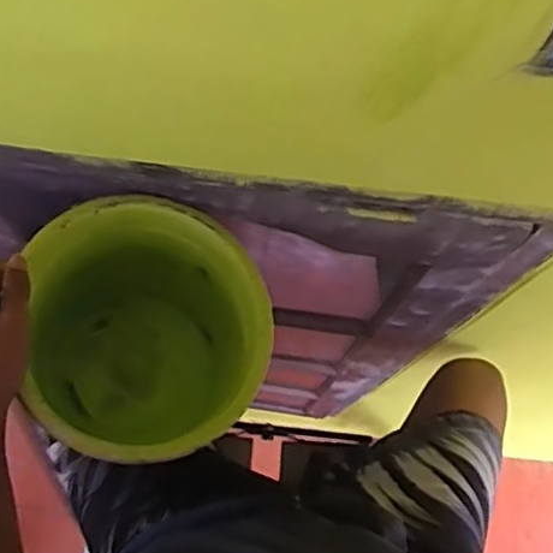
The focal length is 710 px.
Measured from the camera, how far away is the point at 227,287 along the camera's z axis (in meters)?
0.643

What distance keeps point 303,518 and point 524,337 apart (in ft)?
6.588

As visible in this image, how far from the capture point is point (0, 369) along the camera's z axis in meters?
0.527

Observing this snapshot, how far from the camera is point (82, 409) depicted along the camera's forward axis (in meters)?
0.720

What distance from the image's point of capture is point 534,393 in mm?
2491

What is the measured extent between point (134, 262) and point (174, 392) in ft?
0.497

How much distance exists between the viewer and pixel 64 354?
2.447 feet

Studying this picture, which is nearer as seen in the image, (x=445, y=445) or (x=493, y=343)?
(x=445, y=445)

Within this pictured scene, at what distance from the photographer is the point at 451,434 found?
849 millimetres

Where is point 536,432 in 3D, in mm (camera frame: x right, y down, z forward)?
(906, 543, 2538)

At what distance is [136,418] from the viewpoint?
0.727 m

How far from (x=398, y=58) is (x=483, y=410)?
70.1 cm

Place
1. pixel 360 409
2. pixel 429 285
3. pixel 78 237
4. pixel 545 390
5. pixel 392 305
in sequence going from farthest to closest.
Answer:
pixel 545 390, pixel 360 409, pixel 392 305, pixel 429 285, pixel 78 237

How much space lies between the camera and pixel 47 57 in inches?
43.28

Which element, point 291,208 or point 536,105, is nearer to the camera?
point 536,105

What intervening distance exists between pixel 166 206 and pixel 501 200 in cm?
28.5

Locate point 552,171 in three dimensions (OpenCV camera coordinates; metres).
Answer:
(0.207, -0.079, 0.544)

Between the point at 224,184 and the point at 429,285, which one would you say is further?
the point at 429,285

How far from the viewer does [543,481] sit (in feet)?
8.142

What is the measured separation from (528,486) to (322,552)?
2028 millimetres

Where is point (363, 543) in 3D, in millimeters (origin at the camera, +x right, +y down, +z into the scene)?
(72, 222, 598)

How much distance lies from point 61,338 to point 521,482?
204.4 centimetres

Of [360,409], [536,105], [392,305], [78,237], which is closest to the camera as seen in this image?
[536,105]
